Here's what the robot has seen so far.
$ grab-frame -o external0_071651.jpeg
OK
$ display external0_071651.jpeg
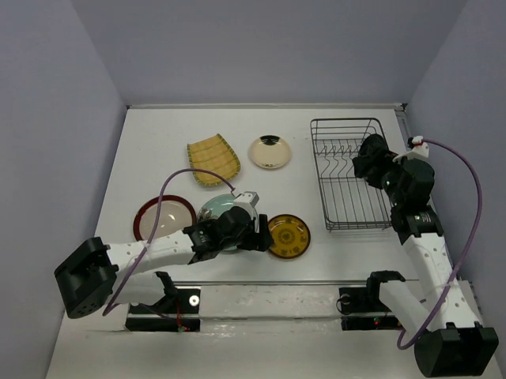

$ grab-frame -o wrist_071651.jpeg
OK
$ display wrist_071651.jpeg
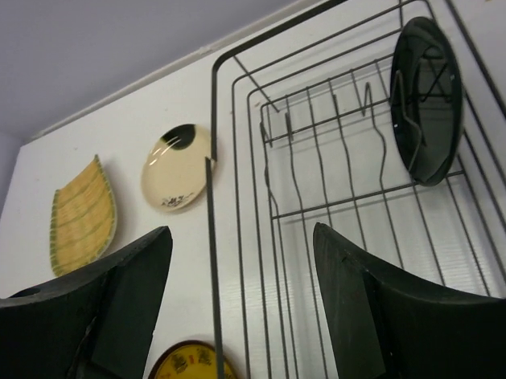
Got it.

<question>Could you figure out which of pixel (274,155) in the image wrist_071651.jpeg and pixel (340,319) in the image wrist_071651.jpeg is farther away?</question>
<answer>Pixel (274,155) in the image wrist_071651.jpeg sits farther back.</answer>
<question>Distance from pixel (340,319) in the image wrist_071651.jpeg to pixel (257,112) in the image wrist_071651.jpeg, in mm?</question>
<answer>I'd say 415 millimeters.</answer>
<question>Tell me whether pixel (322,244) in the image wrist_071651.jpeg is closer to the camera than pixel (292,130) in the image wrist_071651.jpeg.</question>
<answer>Yes.</answer>
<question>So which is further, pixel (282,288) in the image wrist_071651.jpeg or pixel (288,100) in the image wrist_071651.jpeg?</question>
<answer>It's pixel (288,100) in the image wrist_071651.jpeg.</answer>
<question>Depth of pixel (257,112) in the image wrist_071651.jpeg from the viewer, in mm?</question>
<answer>486 millimeters.</answer>
